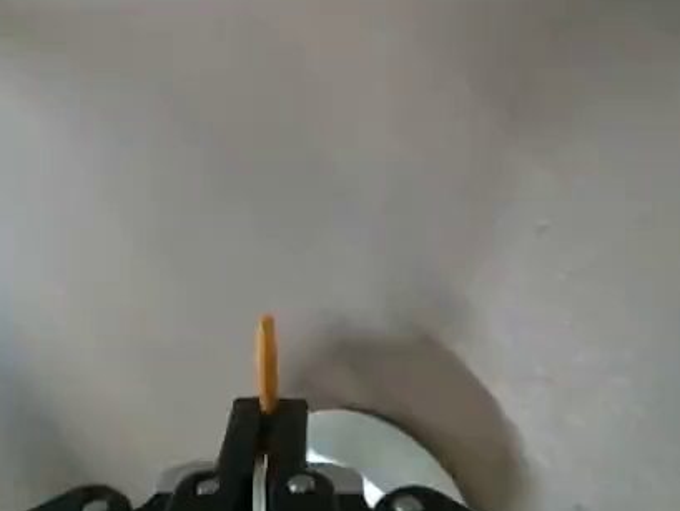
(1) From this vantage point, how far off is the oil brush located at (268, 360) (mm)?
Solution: 160mm
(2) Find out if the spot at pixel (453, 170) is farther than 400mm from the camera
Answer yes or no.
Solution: no
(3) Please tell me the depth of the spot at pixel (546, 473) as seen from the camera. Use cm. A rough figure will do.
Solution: 26cm
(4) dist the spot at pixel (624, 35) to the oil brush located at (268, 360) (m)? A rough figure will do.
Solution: 0.14m
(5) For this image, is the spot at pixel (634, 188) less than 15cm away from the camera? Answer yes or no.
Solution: no
